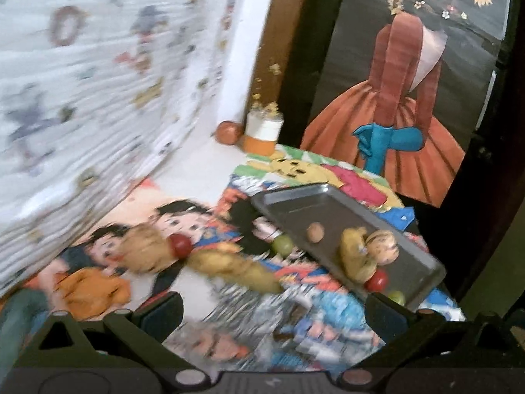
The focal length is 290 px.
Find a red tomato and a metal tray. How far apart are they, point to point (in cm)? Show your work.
Red tomato: at (182, 246), depth ≈ 30.2 cm
Metal tray: at (295, 207), depth ≈ 48.7 cm
Gap across the image ≈ 14.7 cm
Depth gap = 48.7 - 30.2 = 18.5 cm
Straight-line distance = √(gap across the image² + depth gap²) = √(14.7² + 18.5²) = 23.6 cm
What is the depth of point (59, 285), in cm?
21.8
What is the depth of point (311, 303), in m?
0.301
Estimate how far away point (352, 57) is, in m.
0.782
